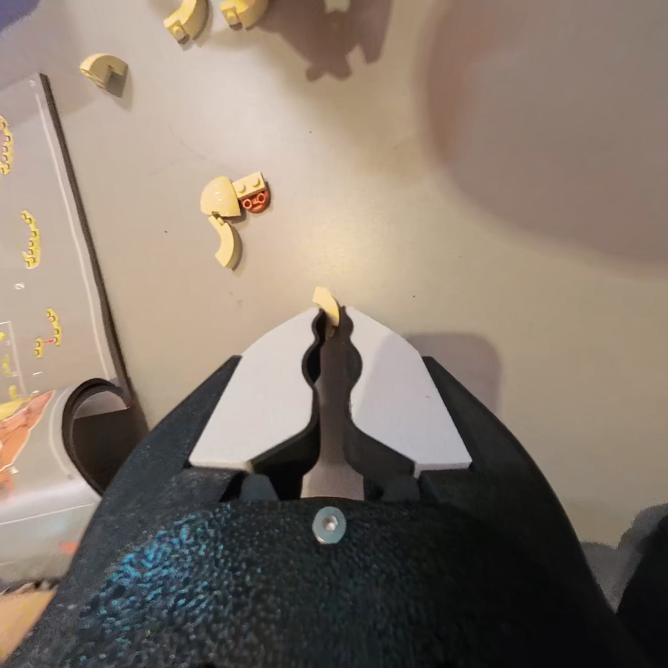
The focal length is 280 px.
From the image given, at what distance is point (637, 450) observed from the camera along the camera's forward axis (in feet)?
0.422

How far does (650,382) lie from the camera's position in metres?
0.125

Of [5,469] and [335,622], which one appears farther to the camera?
[5,469]

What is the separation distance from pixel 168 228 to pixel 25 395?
0.462 ft

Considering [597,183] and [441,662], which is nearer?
[441,662]

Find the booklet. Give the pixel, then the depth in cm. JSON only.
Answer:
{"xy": [43, 253], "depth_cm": 16.8}

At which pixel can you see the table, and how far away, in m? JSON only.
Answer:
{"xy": [397, 181], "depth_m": 0.135}

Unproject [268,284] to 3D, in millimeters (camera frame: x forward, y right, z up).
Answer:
(150, -35, 27)

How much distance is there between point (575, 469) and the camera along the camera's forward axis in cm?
13.3

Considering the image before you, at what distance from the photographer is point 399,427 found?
0.071 metres

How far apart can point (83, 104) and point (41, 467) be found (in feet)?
0.638

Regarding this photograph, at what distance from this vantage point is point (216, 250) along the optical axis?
0.503 feet

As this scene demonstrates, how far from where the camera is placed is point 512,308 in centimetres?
13.2

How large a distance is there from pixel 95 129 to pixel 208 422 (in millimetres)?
193

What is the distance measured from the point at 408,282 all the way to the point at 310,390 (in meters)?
0.084

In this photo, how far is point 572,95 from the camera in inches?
4.76

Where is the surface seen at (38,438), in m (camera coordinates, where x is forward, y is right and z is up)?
(0.132, -0.139, -0.049)

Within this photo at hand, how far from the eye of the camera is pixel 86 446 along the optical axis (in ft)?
0.567

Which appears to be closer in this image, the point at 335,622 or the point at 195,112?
the point at 335,622
